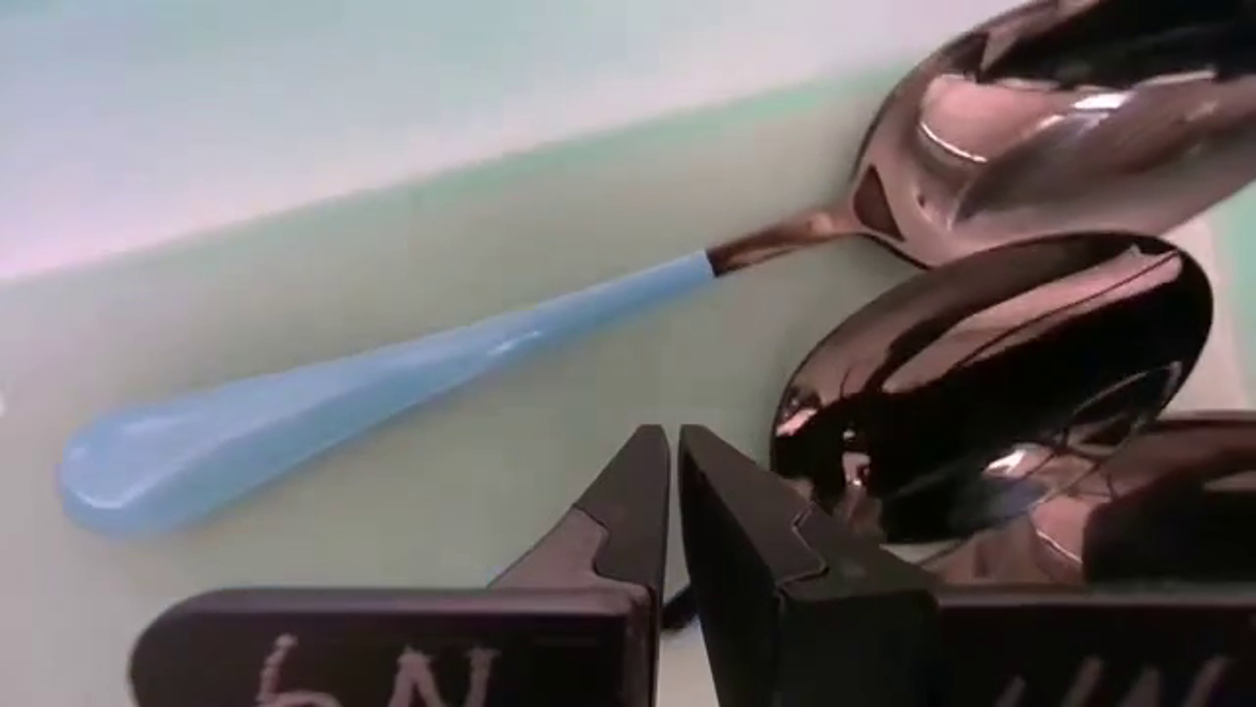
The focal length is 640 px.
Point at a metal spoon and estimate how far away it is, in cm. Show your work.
Pixel: (974, 391)
Opposite edges: (926, 275), (1065, 491)
Span in pixels = √((1065 − 926)² + (491 − 275)²) = 257 px
True span ≈ 4.1 cm
Depth = focal length × true span / span in pixels = 640 × 4.1 / 257 = 10.2 cm
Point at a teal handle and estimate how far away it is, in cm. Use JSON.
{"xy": [167, 460], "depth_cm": 11.5}
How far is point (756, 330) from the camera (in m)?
0.121
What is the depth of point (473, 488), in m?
0.123
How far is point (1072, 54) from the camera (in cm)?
10.0
